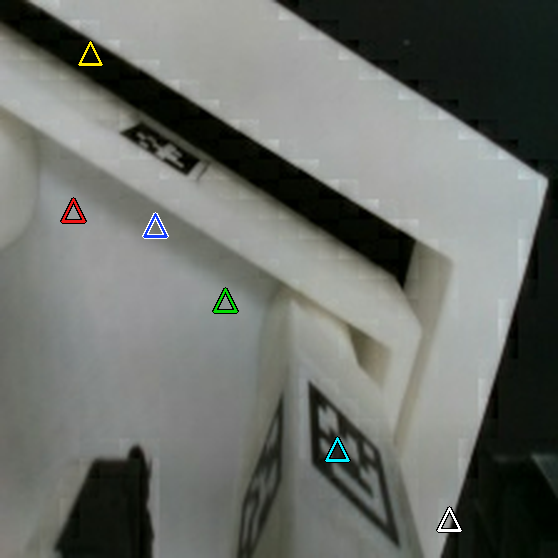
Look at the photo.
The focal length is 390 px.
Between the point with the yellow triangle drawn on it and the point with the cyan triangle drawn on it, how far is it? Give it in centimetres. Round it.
11 centimeters
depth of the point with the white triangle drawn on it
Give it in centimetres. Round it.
12 centimeters
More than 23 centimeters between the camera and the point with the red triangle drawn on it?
no
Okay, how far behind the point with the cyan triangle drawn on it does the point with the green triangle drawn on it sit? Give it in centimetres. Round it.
6 centimeters
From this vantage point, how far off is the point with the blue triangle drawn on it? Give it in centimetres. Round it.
13 centimeters
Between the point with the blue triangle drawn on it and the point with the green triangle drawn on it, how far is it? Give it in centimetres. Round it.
3 centimeters
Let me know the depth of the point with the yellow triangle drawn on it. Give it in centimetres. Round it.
13 centimeters
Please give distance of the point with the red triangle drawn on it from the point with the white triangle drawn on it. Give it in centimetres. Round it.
14 centimeters
